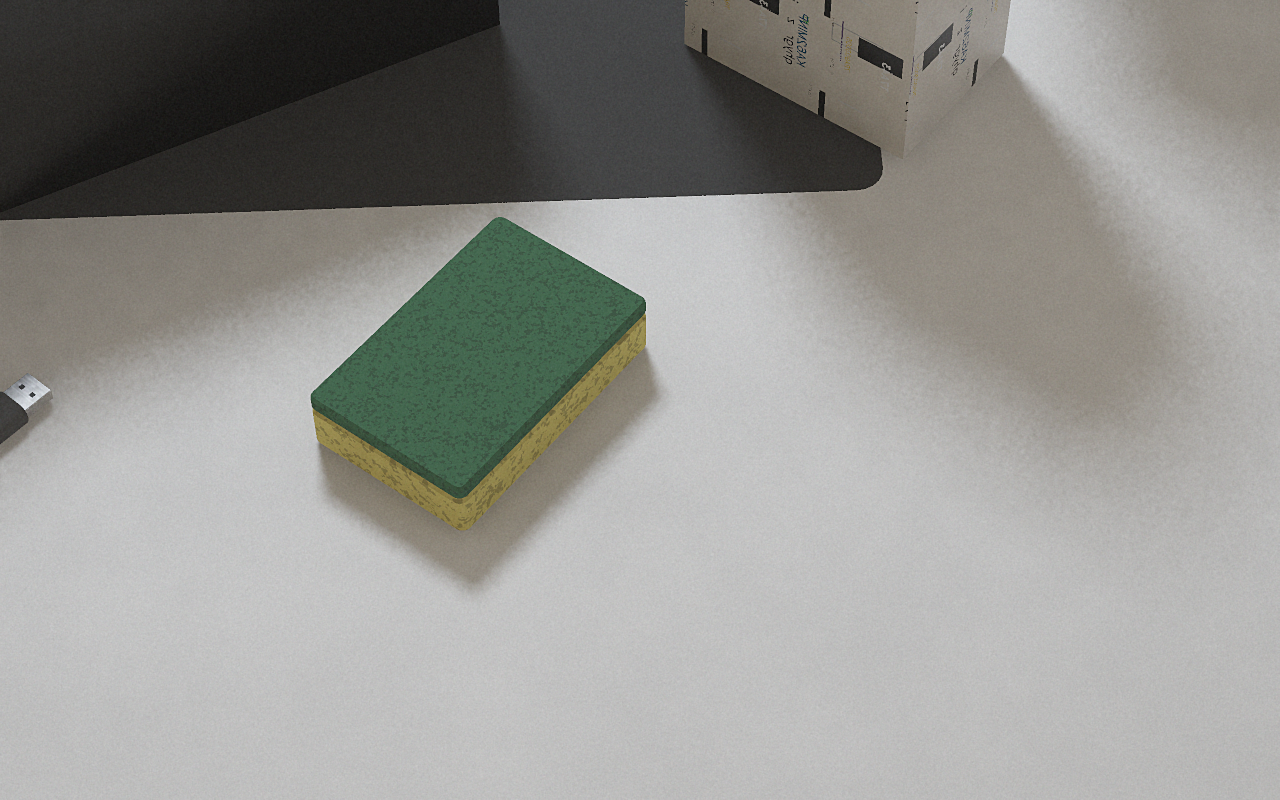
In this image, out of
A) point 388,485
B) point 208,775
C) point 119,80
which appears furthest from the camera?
point 119,80

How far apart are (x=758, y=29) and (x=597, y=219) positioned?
94 mm

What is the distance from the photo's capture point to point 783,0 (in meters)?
1.018

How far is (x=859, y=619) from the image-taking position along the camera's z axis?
91.2 cm

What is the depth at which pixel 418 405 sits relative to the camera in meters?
0.935

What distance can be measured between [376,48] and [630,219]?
0.122 m

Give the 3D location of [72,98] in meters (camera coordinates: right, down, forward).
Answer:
(-0.201, -0.107, 1.000)

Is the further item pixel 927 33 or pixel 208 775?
pixel 927 33

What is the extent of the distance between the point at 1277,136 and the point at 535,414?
0.309 m

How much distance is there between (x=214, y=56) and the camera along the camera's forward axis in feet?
3.343

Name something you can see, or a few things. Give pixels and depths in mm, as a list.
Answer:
- plug (21, 404): 960 mm

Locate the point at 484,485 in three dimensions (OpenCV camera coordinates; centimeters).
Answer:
(-5.1, 2.8, 92.6)

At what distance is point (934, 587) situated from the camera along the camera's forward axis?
92.0 cm

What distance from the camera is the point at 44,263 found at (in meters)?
1.008

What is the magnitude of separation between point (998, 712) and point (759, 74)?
0.284 m

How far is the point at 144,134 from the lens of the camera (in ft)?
3.379

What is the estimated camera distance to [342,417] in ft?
3.061

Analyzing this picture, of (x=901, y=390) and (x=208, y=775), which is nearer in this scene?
(x=208, y=775)
